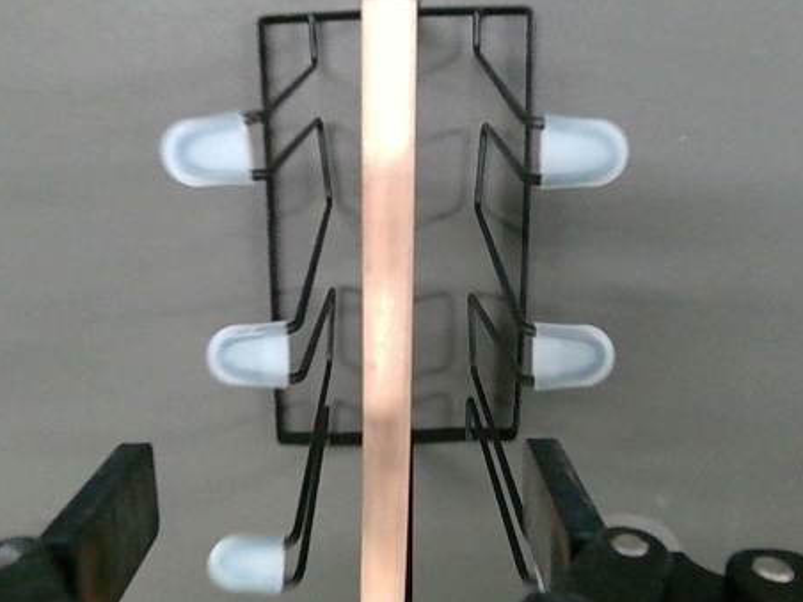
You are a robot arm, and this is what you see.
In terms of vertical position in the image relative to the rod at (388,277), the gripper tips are further down.
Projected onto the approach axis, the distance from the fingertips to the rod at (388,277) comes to 1.7 centimetres.
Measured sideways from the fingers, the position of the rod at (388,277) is 1.1 centimetres to the right.
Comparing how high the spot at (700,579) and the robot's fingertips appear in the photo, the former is lower.
